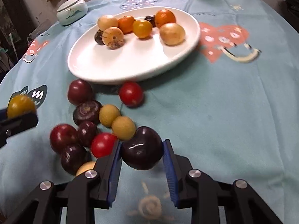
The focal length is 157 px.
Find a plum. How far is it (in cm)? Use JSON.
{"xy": [141, 151], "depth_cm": 10.5}
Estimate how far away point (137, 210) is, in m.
0.129
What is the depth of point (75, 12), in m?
0.498
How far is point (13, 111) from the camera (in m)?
0.128
